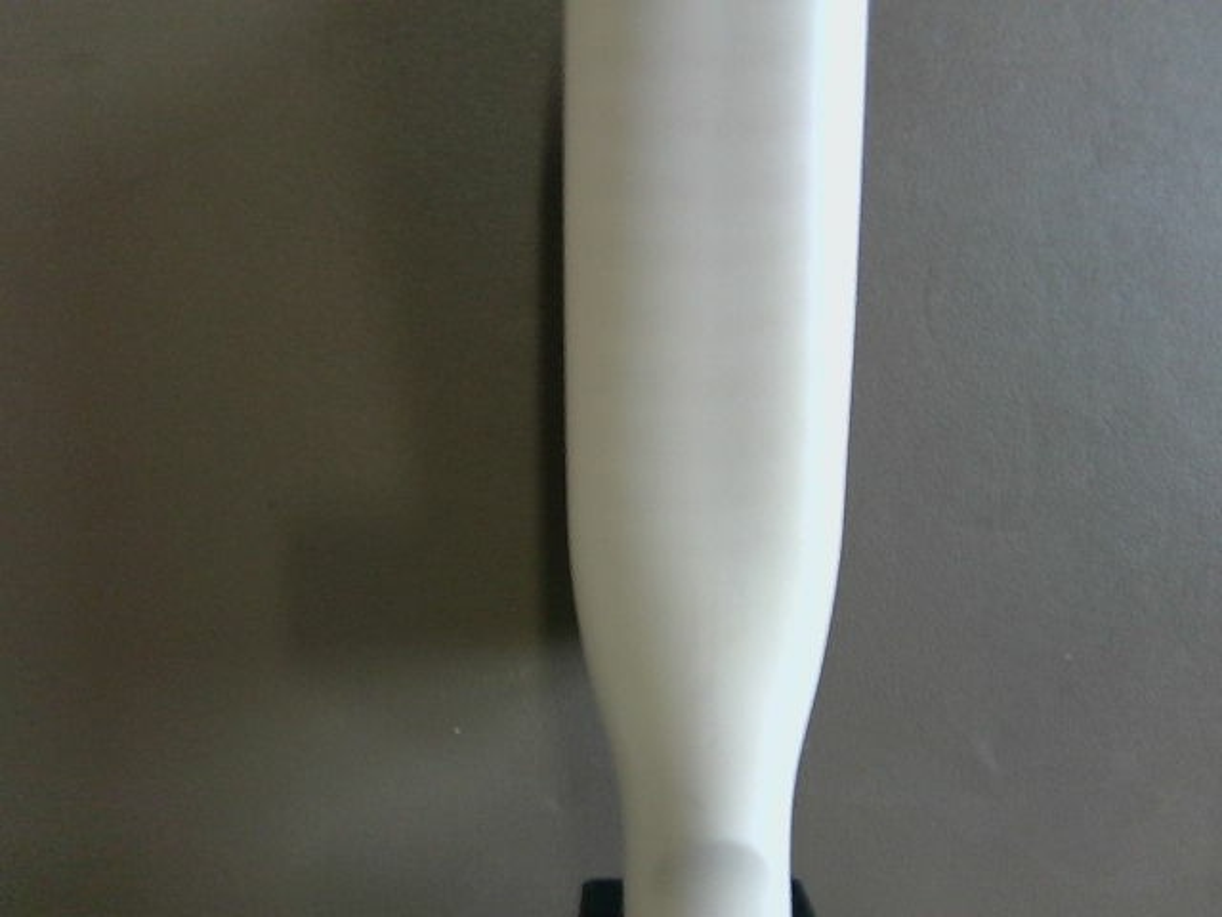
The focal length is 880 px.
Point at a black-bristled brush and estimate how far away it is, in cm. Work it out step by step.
Location: (709, 383)
Opposite edges: (568, 455), (847, 460)
Apparent size = sqrt((847 - 568)**2 + (460 - 455)**2) = 279 px
Physical size ~ 4.0 cm
Distance from the camera = focal length * physical size / apparent size = 880 * 4.0 / 279 = 12.6 cm
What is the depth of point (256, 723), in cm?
18.5
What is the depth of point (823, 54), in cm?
11.9
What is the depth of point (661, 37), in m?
0.116
